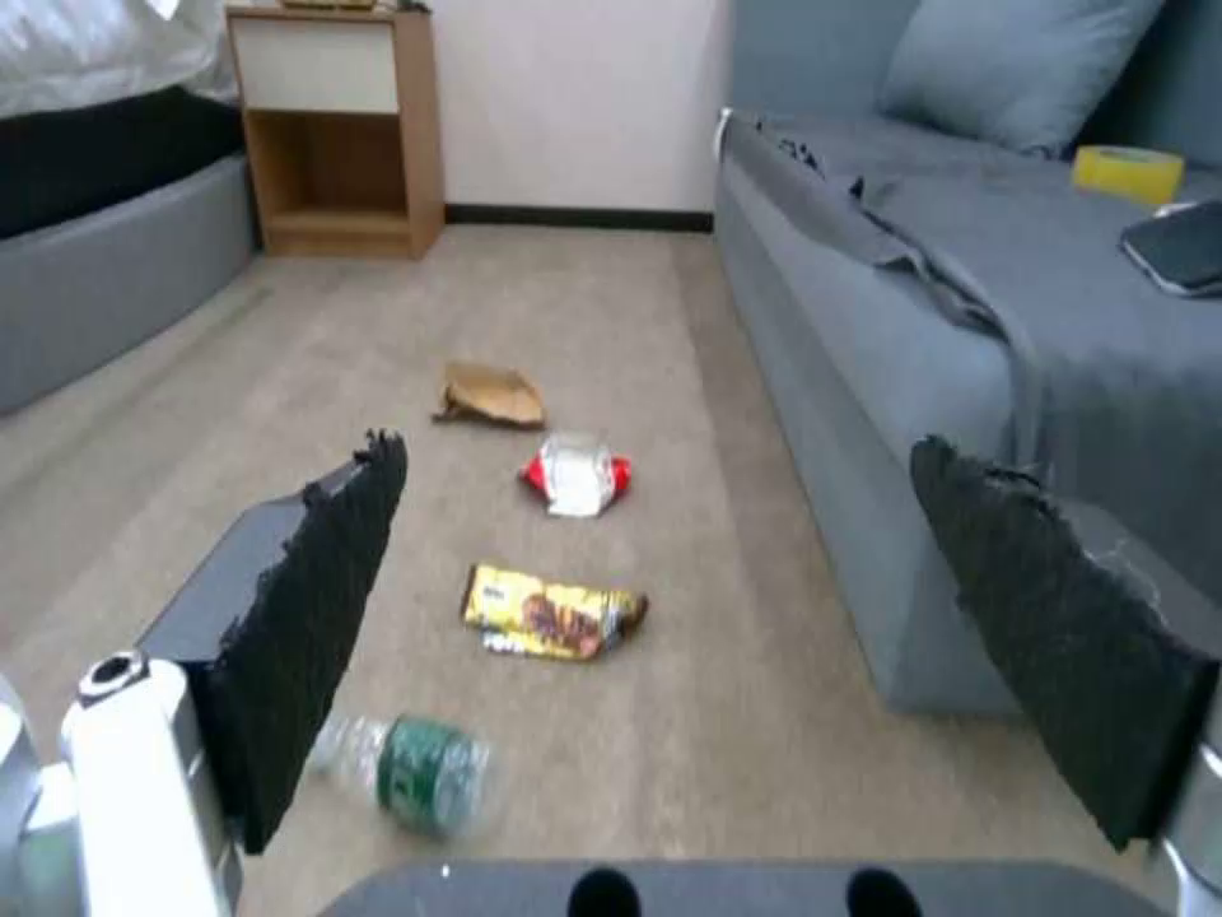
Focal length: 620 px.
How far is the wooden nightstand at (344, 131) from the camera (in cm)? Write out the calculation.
True span: about 46.7 cm
Opposite edges: (247, 138), (437, 125)
Span in pixels = sqrt((437 - 247)^2 + (138 - 125)^2) = 190 px
Depth = focal length * true span / span in pixels = 620 * 46.7 / 190 = 152.4 cm
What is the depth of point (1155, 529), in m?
0.45
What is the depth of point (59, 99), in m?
1.03
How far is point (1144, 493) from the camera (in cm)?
43.8
